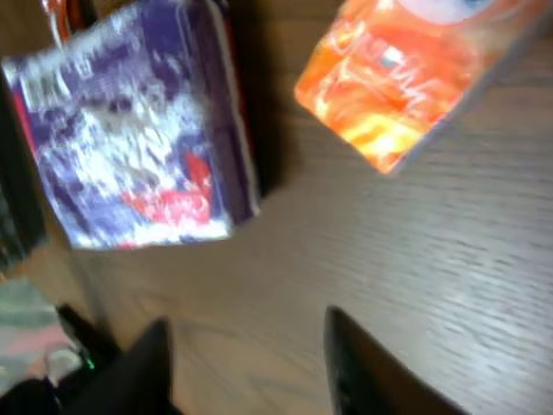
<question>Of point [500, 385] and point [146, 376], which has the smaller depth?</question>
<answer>That's point [146, 376].</answer>
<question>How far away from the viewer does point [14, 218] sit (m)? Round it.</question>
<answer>0.55 metres from the camera.</answer>
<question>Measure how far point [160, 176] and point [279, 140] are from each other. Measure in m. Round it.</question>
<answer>Around 0.06 metres, point to point.</answer>
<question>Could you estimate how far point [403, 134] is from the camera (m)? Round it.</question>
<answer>0.13 metres.</answer>
